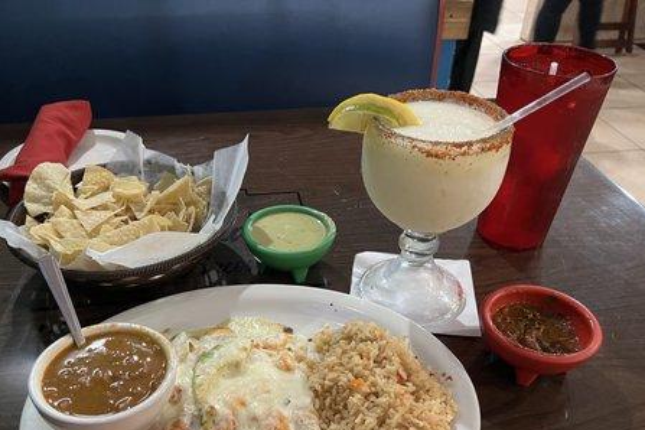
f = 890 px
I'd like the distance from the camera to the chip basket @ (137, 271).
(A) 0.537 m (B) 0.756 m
B
